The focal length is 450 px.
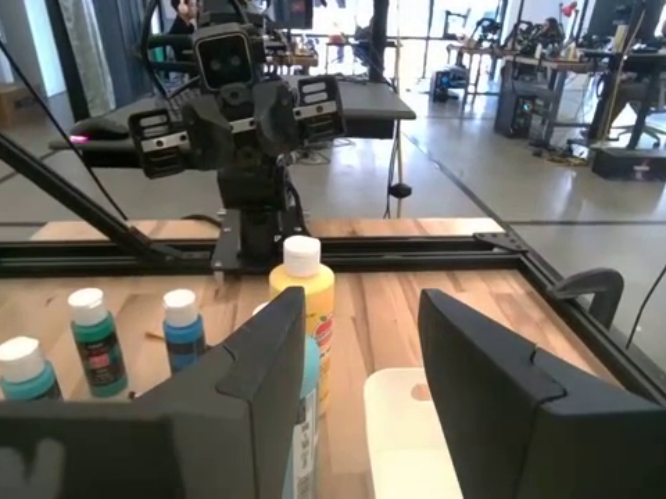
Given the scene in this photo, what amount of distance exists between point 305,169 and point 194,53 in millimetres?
3542

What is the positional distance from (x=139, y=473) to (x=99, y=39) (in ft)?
17.838

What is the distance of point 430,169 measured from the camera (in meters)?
3.982

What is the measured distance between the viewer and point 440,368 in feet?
0.297

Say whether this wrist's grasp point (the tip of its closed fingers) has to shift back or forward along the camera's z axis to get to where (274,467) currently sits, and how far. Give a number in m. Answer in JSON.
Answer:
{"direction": "back", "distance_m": 0.036}

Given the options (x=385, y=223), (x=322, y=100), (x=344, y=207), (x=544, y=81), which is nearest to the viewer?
(x=322, y=100)

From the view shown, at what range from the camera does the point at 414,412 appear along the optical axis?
351 mm

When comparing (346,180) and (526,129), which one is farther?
(526,129)

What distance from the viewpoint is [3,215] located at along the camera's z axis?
8.888 feet

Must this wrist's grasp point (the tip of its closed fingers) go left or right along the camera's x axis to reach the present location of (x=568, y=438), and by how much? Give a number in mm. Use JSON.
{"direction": "right", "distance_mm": 18}

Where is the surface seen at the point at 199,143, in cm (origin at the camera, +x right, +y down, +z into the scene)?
(-11.1, -8.8, 37.0)

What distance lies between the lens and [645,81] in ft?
12.315

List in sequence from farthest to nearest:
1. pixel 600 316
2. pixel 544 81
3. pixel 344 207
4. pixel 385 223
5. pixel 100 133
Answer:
pixel 544 81, pixel 344 207, pixel 100 133, pixel 385 223, pixel 600 316

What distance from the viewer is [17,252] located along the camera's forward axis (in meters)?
0.601

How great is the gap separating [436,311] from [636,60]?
4573 mm

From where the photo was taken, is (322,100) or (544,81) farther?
(544,81)

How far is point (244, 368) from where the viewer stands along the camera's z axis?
0.065m

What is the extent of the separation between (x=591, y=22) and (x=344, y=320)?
4.655 m

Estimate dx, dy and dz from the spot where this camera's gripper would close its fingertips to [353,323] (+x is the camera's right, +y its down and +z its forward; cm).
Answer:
(1.4, 6.6, 40.9)

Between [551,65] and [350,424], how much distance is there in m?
4.639

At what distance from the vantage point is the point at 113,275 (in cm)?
58.7

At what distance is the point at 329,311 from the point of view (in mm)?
343

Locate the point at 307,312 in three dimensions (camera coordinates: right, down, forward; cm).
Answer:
(-1.8, 4.5, 32.2)

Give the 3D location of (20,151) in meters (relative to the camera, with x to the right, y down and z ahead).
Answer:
(-0.362, -0.113, 0.512)

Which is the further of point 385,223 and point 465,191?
point 465,191

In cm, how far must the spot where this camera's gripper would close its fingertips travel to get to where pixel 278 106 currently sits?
29.3

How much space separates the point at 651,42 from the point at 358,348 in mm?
4461
